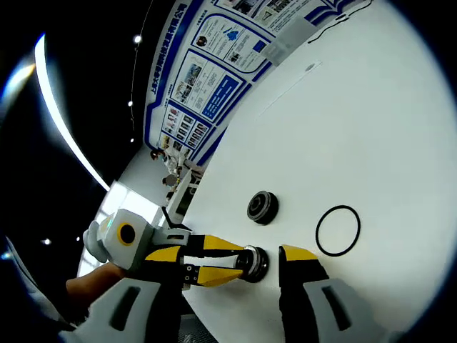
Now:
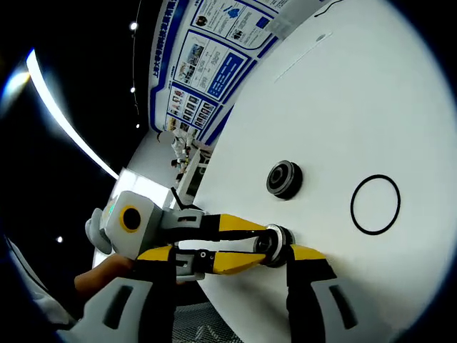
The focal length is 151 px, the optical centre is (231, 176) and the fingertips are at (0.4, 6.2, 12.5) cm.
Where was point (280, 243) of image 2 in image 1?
[254, 262]
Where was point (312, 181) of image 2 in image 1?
[286, 209]
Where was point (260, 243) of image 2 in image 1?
[239, 260]
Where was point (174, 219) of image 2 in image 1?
[164, 236]
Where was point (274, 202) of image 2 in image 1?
[253, 226]
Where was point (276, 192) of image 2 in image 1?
[255, 218]
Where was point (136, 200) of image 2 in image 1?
[131, 218]
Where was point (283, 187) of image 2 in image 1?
[260, 214]
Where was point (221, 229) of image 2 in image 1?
[205, 247]
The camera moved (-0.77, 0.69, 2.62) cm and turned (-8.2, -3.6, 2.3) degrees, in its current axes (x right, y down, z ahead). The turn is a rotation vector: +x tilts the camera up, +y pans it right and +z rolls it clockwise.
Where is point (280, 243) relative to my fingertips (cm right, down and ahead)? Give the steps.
Match in image 1: (254, 262)
Lens distortion: too large to triangulate
Depth ≈ 11.7 cm
Right of the camera ≈ 4.2 cm
Down from the camera ≈ 5.8 cm
Offset = (right, down, depth) − fingertips = (4.2, 5.8, 11.7) − (0.4, 6.2, 12.5) = (3.8, -0.4, -0.8) cm
Would closing now pinch that exact spot? maybe
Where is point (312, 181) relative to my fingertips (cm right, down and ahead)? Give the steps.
Match in image 1: (286, 209)
Lens distortion: too large to triangulate
Depth ≈ 13.7 cm
Right of the camera ≈ 8.2 cm
Down from the camera ≈ 0.5 cm
Offset = (right, down, depth) − fingertips = (8.2, 0.5, 13.7) − (0.4, 6.2, 12.5) = (7.8, -5.7, 1.2) cm
Would closing now pinch that exact spot? no
